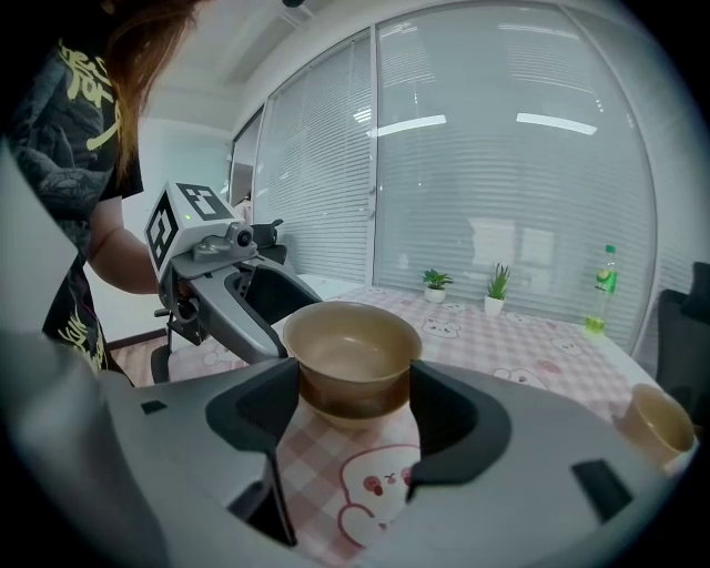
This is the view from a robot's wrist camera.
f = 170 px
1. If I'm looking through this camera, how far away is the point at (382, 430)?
roughly 4.7 in
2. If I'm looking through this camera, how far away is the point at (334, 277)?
roughly 30.8 in
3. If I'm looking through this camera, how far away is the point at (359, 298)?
roughly 19.5 in
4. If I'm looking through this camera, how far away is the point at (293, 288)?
roughly 7.3 in
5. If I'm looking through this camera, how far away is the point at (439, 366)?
roughly 2.8 in
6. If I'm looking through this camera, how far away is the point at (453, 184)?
roughly 17.7 in
